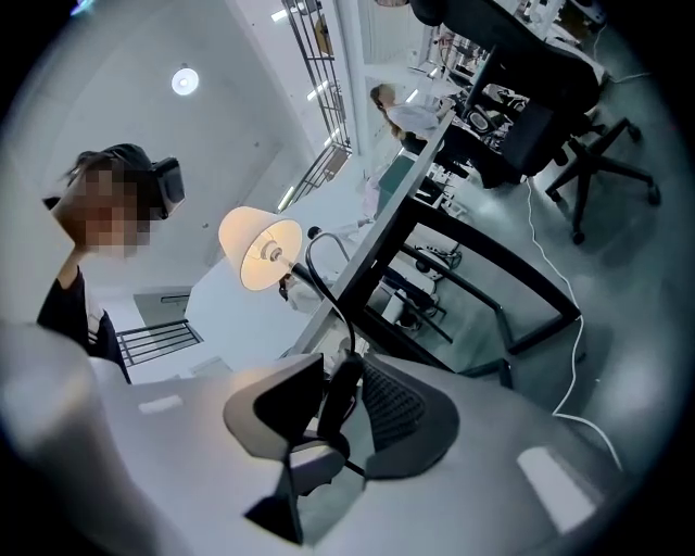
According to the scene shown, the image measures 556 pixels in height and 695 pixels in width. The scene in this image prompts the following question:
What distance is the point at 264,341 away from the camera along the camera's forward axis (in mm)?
2384

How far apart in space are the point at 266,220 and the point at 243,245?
73 millimetres

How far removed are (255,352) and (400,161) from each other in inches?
120.02

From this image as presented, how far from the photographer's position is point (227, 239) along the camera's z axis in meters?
0.350

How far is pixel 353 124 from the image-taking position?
2819mm

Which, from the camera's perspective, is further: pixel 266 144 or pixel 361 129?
pixel 266 144

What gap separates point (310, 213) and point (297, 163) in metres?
5.294

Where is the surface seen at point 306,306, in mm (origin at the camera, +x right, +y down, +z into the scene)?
(-404, 353, 1776)

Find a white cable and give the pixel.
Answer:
(573, 367)

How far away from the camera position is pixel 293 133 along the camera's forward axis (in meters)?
4.223

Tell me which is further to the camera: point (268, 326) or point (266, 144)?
point (266, 144)

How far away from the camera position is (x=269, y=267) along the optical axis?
44.1 cm

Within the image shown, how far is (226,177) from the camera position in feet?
13.415

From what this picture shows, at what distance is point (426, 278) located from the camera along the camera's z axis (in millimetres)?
1694

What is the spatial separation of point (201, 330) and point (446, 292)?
4336 mm

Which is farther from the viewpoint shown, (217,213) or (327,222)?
(217,213)

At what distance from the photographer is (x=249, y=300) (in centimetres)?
245.8

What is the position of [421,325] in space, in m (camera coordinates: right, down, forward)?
(0.757, 0.486, 1.464)

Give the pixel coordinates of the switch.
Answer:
(338, 407)
